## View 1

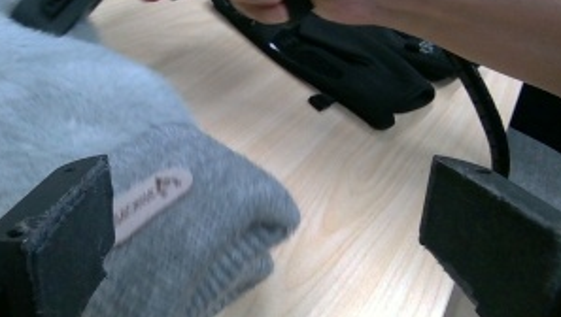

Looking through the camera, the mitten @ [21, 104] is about 6.2 in away.
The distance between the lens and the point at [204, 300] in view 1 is 5.9 in.
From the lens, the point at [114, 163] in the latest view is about 5.4 in away.
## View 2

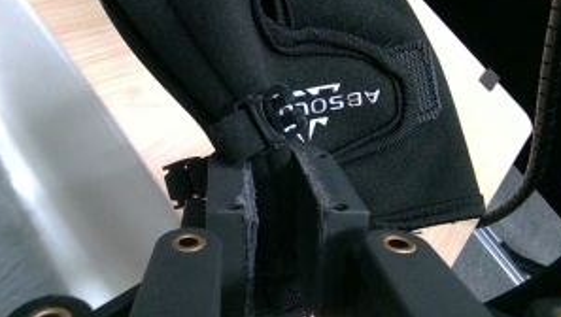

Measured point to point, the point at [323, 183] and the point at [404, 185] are 2.2 in apart.
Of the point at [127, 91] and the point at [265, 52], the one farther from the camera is the point at [127, 91].
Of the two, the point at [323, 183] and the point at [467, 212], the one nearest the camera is the point at [323, 183].
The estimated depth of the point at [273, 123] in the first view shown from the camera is 10.8 in.
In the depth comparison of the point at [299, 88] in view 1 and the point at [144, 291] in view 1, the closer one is the point at [144, 291] in view 1.
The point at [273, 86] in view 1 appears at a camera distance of 11.9 in.
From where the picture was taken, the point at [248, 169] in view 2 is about 3.7 in away.
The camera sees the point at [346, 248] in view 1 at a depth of 8.8 in.
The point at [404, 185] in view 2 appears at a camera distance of 5.2 in.
